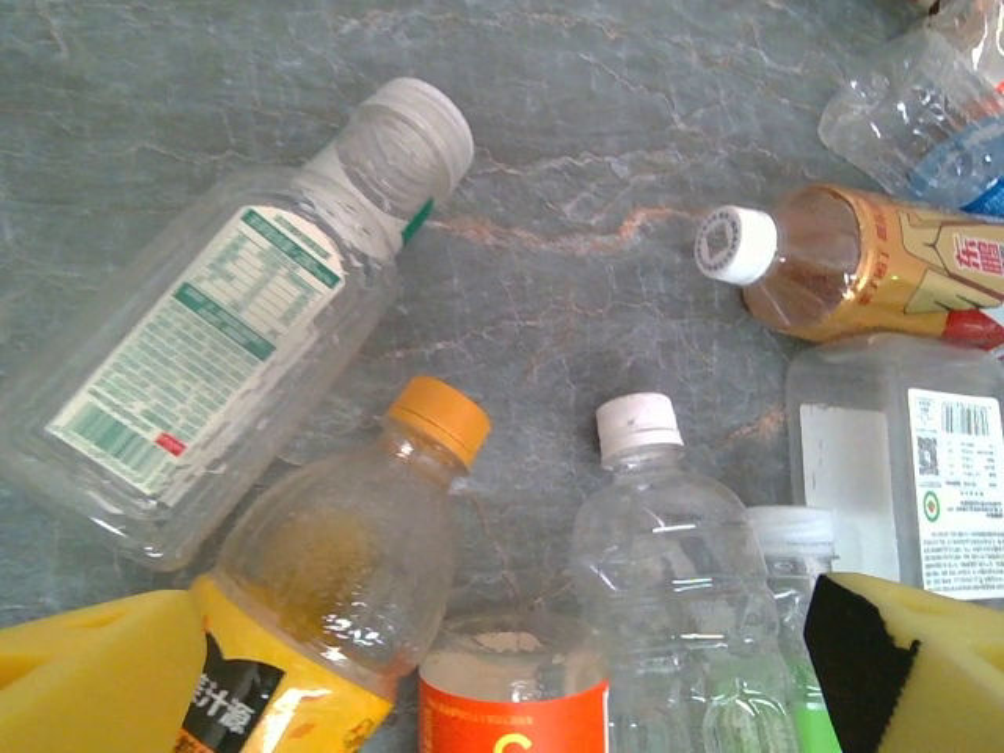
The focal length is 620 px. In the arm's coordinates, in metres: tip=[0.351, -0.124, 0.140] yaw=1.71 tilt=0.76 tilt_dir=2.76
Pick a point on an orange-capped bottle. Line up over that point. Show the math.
Orange-capped bottle: pixel (338, 581)
Spot straight below the gripper: (381, 561)
Offset right in the picture ≈ -0.012 m
Offset up in the picture ≈ -0.003 m
Picture right, in the arm's axes = (cos(yaw), sin(yaw)) = (cos(1.71), sin(1.71)) = (-0.139, 0.990)
Picture up, in the arm's axes = (-sin(yaw), cos(yaw)) = (-0.990, -0.139)
Move = offset right × picture right + offset up × picture up = -0.012 × (-0.139, 0.990) + (-0.003) × (-0.990, -0.139) = (0.005, -0.011) m
New position = tip + move = (0.351, -0.124) + (0.005, -0.011) = (0.356, -0.135) m
Length of the move = √(0.005² + (-0.011)²) = 0.012 m
Lined up before the move (within 0.02 m)? 0.012 < 0.02, so yes
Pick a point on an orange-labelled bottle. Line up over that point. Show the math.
Orange-labelled bottle: pixel (510, 706)
Spot straight below the gripper: (381, 561)
Offset right in the picture ≈ 0.032 m
Offset up in the picture ≈ -0.038 m
Picture right, in the arm's axes = (cos(yaw), sin(yaw)) = (cos(1.71), sin(1.71)) = (-0.139, 0.990)
Picture up, in the arm's axes = (-sin(yaw), cos(yaw)) = (-0.990, -0.139)
Move = offset right × picture right + offset up × picture up = 0.032 × (-0.139, 0.990) + (-0.038) × (-0.990, -0.139) = (0.033, 0.037) m
New position = tip + move = (0.351, -0.124) + (0.033, 0.037) = (0.384, -0.087) m
Length of the move = √(0.033² + 0.037²) = 0.050 m
Lined up before the move (within 0.02 m)? 0.050 ≥ 0.02, so no
